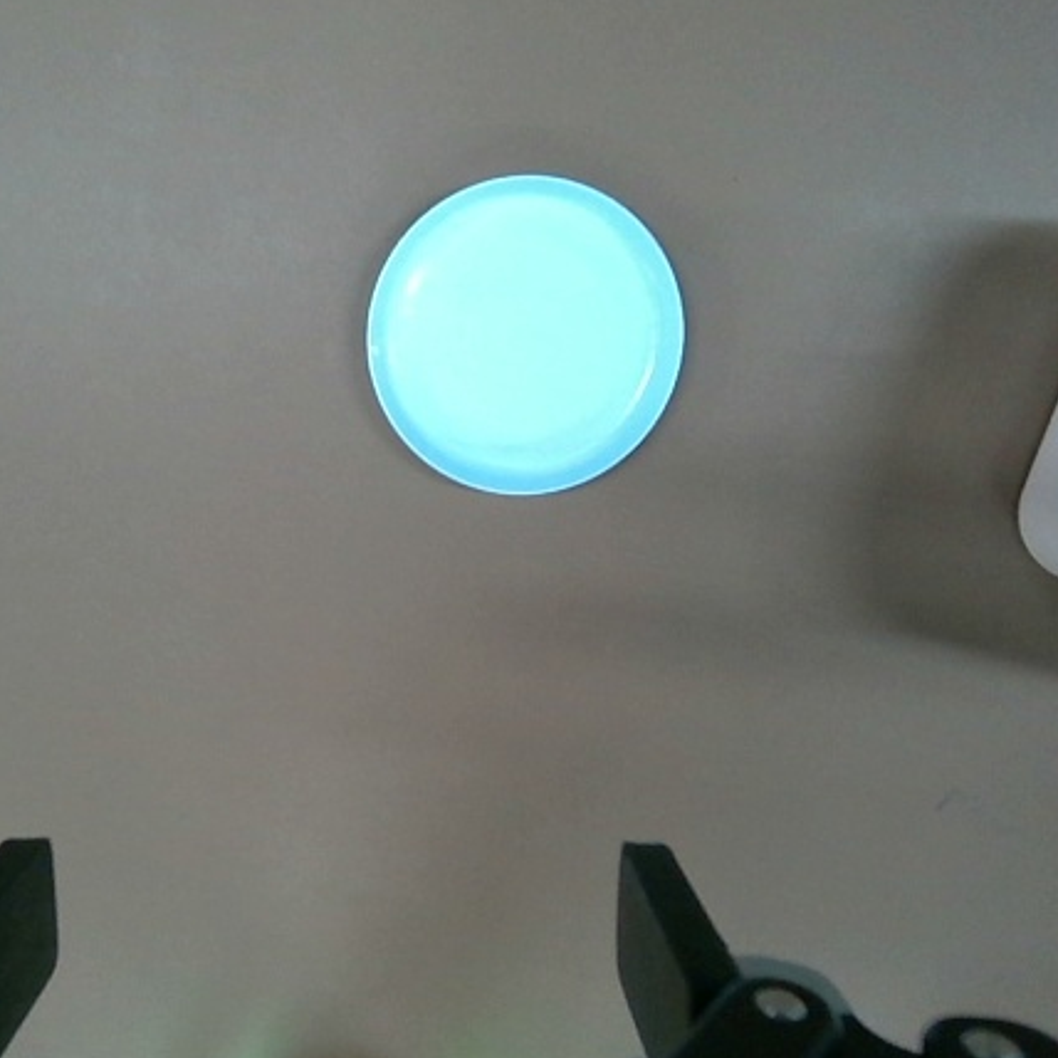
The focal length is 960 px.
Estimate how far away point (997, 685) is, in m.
0.61
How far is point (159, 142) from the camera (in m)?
0.57
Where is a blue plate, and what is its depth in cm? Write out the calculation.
Location: (527, 315)
Edges: (526, 176), (526, 493)
Apparent size = 493 − 176 = 317 px
Physical size ≈ 18.5 cm
Depth = focal length × physical size / apparent size = 960 × 18.5 / 317 = 56.0 cm
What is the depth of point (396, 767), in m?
0.65
